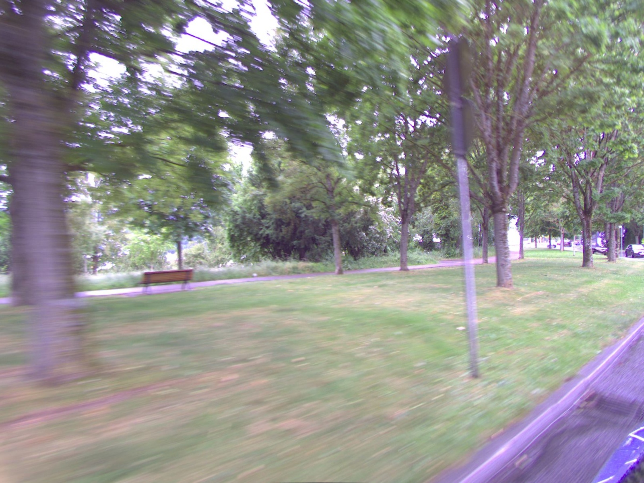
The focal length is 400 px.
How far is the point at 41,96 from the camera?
3204 millimetres

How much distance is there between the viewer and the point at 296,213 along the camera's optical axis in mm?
26568

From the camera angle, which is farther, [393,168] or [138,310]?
[393,168]

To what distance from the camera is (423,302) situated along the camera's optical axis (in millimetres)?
8265

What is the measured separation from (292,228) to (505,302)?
22546 mm

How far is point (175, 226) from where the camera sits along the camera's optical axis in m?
18.5

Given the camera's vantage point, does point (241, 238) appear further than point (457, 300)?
Yes

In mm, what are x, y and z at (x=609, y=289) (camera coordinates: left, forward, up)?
(-8144, 11331, -1311)

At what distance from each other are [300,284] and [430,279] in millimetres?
4392

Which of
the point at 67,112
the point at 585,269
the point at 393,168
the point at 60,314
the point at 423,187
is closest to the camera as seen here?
the point at 67,112

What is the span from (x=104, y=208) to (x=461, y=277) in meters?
12.7

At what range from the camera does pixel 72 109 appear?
3.70 meters

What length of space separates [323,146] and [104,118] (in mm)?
2529

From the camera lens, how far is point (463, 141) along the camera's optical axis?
13.4 ft

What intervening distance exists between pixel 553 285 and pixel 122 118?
1211cm

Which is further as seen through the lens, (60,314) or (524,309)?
(524,309)

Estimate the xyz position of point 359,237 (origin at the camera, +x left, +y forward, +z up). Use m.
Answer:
(-2.80, 29.66, 0.30)

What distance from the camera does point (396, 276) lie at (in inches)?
615

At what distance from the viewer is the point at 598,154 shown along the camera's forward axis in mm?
16669

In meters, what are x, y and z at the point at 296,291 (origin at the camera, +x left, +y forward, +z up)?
(0.68, 10.61, -1.28)

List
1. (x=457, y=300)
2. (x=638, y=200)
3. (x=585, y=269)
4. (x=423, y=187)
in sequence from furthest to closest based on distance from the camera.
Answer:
(x=638, y=200) → (x=423, y=187) → (x=585, y=269) → (x=457, y=300)

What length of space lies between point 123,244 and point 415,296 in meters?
36.3

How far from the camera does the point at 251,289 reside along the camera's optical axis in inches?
470
